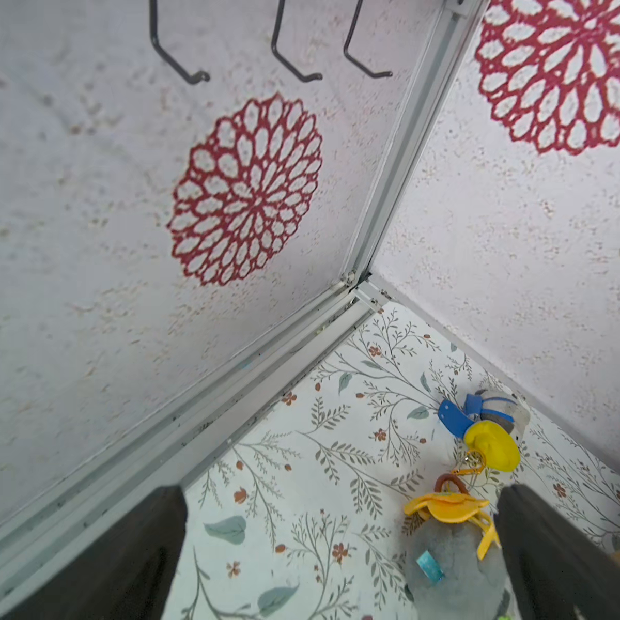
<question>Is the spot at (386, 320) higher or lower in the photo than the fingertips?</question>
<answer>higher</answer>
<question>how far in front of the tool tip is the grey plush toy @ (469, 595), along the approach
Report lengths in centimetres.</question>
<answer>6.7</answer>
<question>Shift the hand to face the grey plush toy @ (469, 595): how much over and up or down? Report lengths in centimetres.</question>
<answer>right by 8.2; down by 18.8</answer>
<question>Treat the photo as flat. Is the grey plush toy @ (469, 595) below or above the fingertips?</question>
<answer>below</answer>
